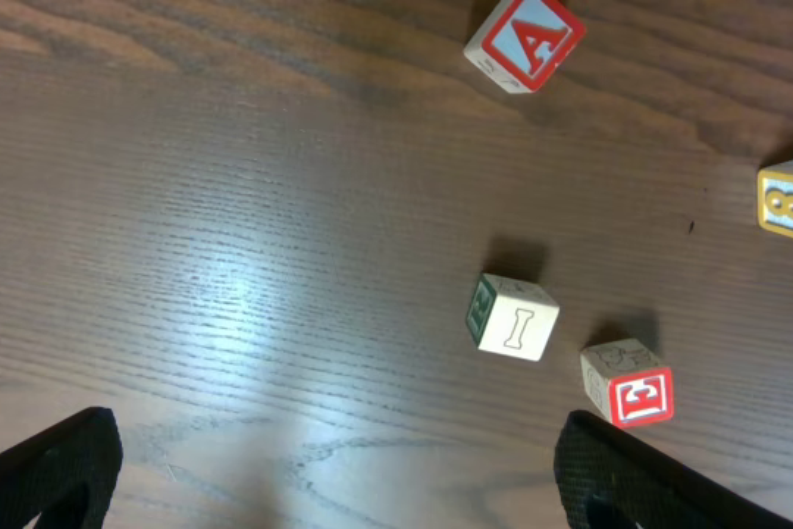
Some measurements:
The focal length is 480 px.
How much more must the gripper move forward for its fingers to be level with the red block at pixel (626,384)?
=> Measured along the approach axis, the fingertips are short of the red block at pixel (626,384) by 11.0 cm.
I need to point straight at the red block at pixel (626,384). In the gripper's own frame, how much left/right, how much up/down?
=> To center the red block at pixel (626,384) on the tool axis, the gripper moves 14.2 cm right and 8.0 cm down.
